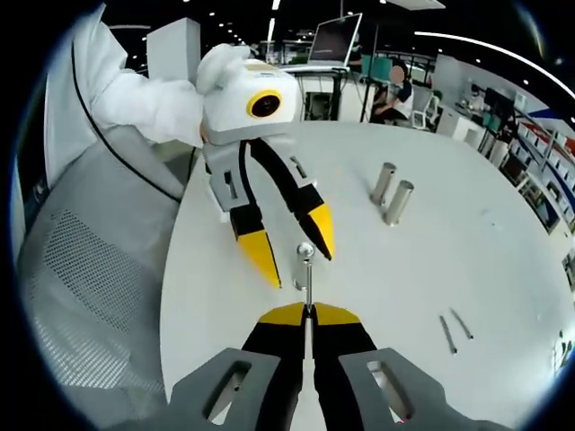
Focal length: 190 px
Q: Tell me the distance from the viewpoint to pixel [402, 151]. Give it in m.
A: 0.416 m
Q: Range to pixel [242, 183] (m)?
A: 0.144 m
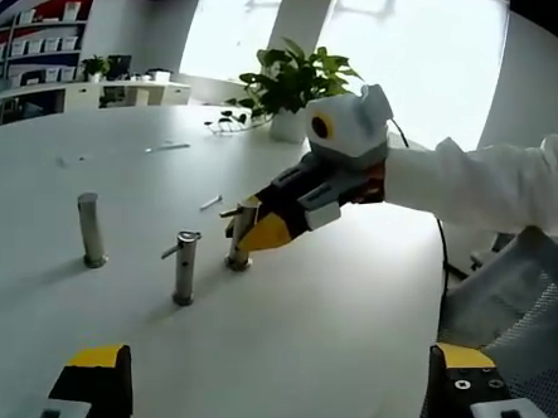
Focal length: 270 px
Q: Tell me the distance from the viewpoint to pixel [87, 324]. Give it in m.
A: 0.145 m
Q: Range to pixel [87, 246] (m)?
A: 0.188 m
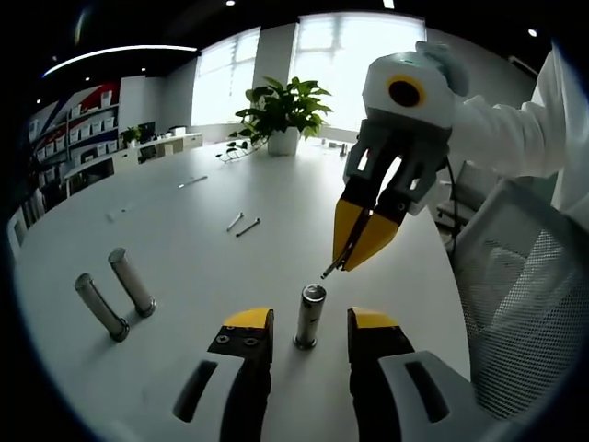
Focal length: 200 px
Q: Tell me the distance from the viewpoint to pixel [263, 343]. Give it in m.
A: 0.073 m
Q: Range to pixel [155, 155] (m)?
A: 2.894 m
